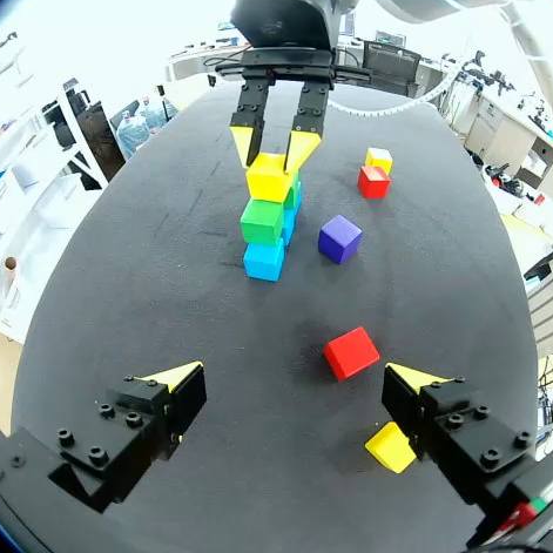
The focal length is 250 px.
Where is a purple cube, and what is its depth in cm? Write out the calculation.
Position in the image: (341, 236)
Edge pixels: (327, 254), (350, 223)
Apparent size = sqrt((350 - 327)^2 + (254 - 223)^2) = 39 px
Actual size: about 3.8 cm
Depth = focal length * actual size / apparent size = 250 * 3.8 / 39 = 24.4 cm
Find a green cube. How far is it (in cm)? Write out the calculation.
Position in the image: (262, 218)
Edge pixels: (258, 244), (265, 201)
Apparent size = sqrt((265 - 258)^2 + (244 - 201)^2) = 44 px
Actual size: about 3.8 cm
Depth = focal length * actual size / apparent size = 250 * 3.8 / 44 = 21.6 cm
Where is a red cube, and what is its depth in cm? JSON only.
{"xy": [350, 352], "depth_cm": 17.3}
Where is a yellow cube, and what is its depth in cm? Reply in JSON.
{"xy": [270, 183], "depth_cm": 19.0}
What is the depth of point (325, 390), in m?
0.186
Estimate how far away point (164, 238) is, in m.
0.264
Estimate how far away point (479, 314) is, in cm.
21.5
